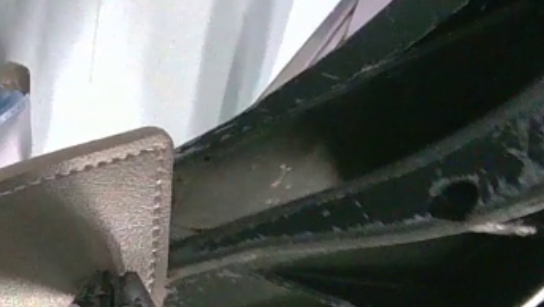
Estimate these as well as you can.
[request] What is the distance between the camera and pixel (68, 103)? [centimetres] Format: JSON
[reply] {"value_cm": 19.2}
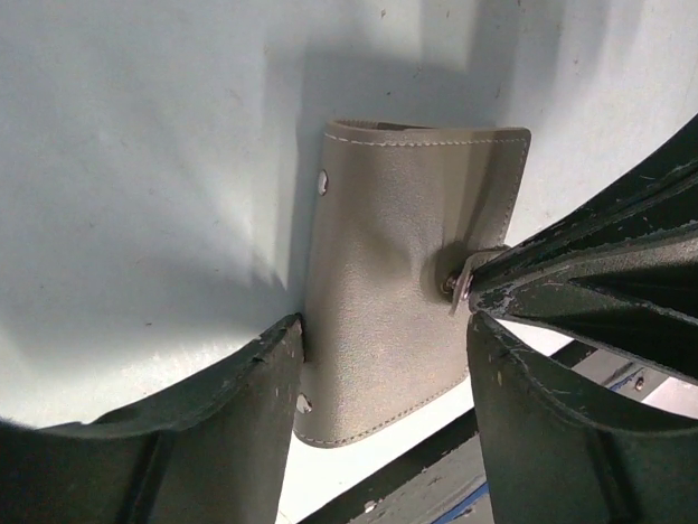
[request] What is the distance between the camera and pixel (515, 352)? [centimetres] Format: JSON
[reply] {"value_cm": 10.4}
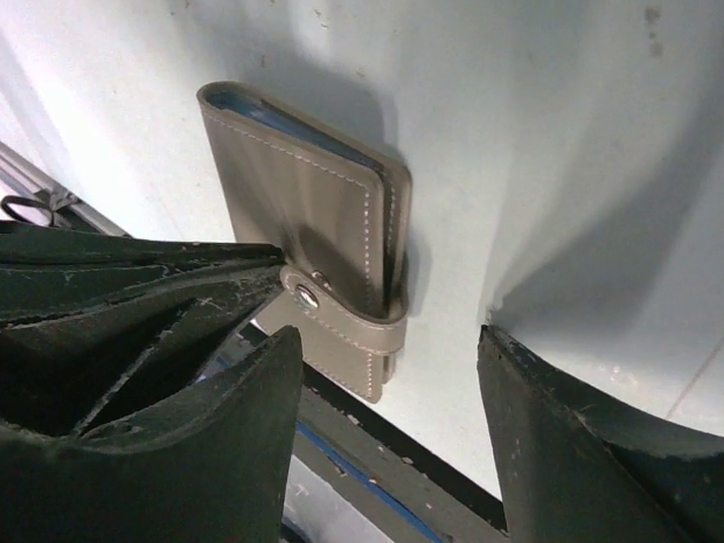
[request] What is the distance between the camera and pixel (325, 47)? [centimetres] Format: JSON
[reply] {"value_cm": 12.9}
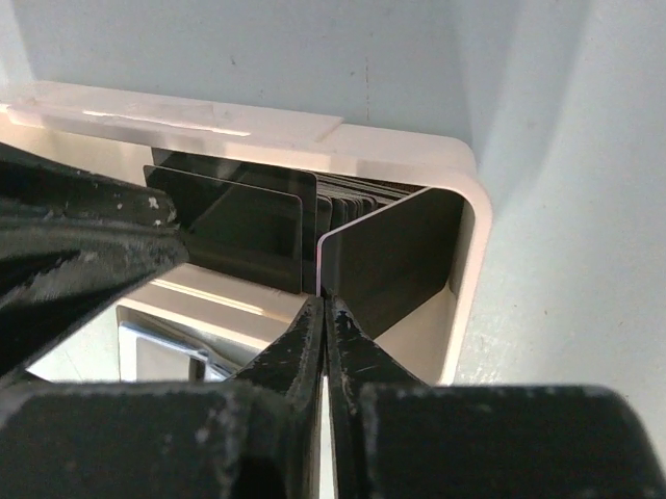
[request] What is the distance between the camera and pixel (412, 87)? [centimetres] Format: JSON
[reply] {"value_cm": 18.6}
